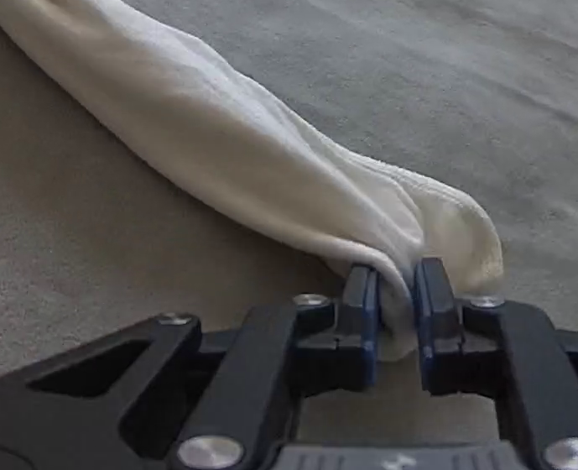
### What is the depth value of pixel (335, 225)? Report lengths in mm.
140 mm

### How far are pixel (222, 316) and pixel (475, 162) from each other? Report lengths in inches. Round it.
5 in

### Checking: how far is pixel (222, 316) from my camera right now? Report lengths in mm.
153 mm

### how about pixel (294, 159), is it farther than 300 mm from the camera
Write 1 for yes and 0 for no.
0

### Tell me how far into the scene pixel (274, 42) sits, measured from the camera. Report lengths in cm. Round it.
22 cm

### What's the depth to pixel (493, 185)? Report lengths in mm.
214 mm

